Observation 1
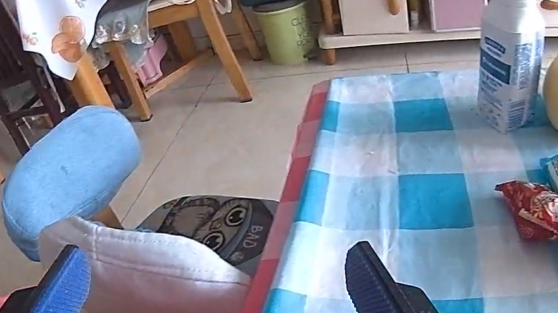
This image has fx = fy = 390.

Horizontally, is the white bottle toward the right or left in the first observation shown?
Right

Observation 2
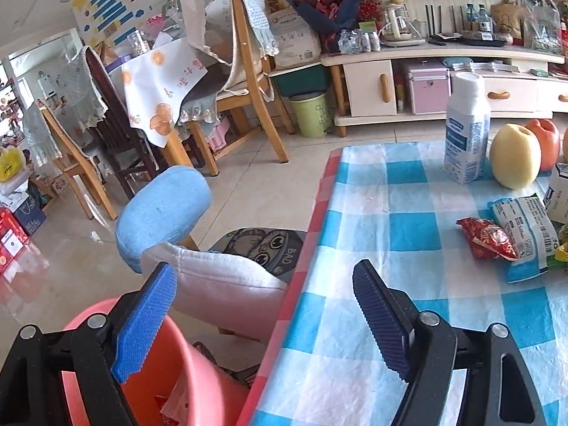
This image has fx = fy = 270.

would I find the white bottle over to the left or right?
Right

